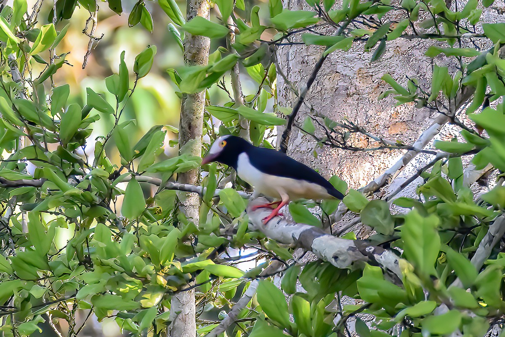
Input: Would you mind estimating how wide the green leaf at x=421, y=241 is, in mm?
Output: 36
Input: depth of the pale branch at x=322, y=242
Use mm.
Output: 906
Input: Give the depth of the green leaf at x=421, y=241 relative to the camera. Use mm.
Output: 712
